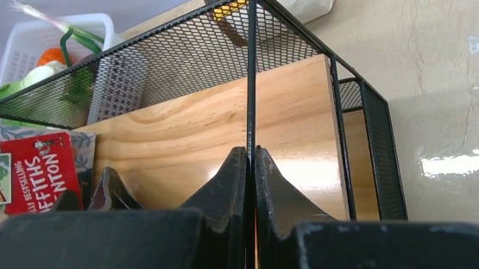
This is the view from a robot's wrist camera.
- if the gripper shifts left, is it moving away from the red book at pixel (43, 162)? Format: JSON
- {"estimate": false}
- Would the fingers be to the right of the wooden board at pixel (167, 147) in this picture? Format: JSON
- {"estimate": true}
